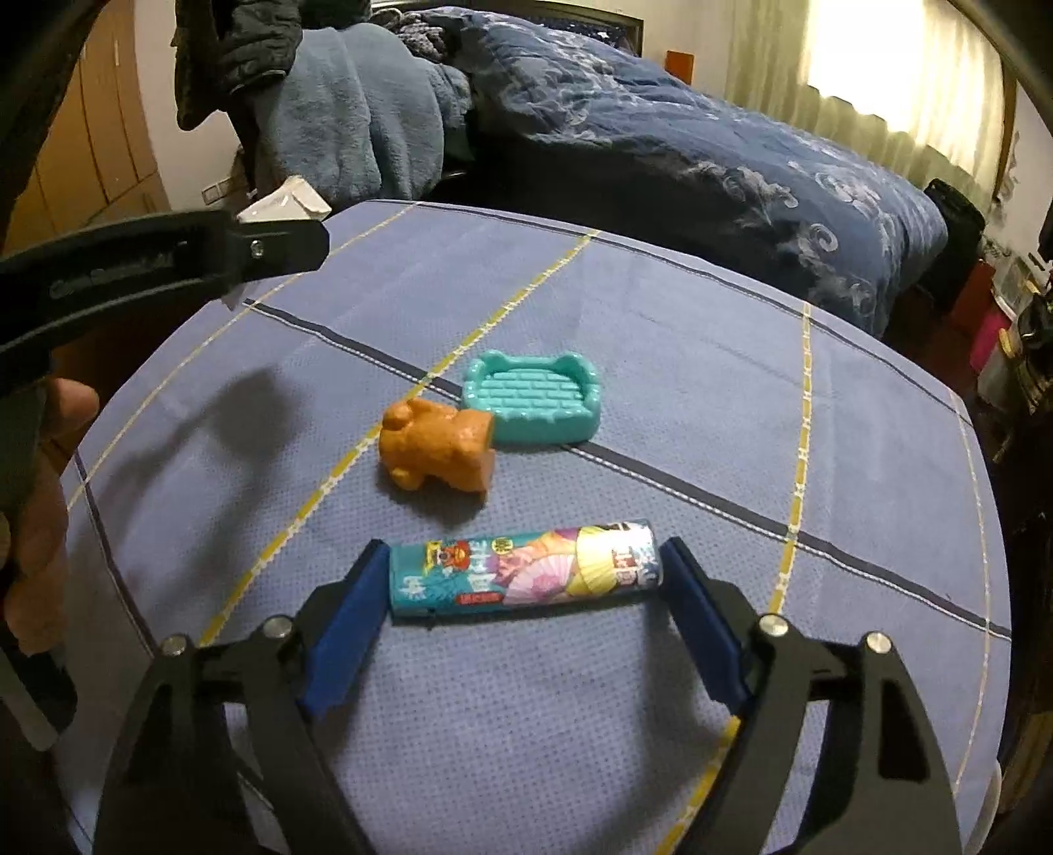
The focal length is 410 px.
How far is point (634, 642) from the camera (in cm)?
10.4
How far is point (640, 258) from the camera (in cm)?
23.9
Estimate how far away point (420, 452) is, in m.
0.12
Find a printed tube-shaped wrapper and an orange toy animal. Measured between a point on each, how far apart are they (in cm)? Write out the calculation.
Printed tube-shaped wrapper: pixel (522, 565), depth ≈ 10.9 cm
Orange toy animal: pixel (437, 451), depth ≈ 12.0 cm
Difference across the image ≈ 4.1 cm
Depth difference = 12.0 − 10.9 = 1.1 cm
Distance = √(difference across the image² + depth difference²) = √(4.1² + 1.1²) = 4.2 cm
